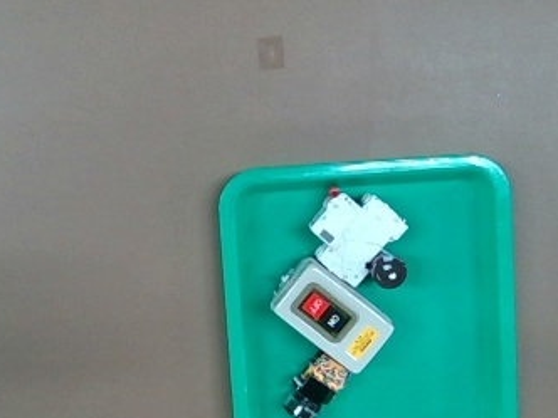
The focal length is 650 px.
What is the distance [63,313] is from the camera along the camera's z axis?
60.5cm

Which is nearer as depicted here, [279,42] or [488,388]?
[279,42]

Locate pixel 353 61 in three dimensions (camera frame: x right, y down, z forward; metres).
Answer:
(0.068, -0.136, 0.606)

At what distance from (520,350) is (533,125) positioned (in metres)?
0.215

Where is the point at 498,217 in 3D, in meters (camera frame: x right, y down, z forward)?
(0.197, 0.008, 0.607)

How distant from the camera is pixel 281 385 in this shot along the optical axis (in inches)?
24.46

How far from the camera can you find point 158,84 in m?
0.594

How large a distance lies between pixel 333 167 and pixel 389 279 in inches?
4.40

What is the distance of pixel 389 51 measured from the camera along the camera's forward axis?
608 millimetres

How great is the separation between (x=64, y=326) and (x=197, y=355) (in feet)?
0.425

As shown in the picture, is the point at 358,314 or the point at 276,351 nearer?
the point at 358,314

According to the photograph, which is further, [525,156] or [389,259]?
[525,156]

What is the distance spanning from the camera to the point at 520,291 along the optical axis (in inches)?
25.20

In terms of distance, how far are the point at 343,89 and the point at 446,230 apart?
16.4cm

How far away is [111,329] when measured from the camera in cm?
61.0

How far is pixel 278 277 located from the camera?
61.2 centimetres

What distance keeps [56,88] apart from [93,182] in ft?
0.305

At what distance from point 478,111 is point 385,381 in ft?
0.886

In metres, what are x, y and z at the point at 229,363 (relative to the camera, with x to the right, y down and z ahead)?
(-0.046, 0.142, 0.598)

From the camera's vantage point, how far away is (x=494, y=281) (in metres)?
0.620

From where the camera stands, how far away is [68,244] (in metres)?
0.599
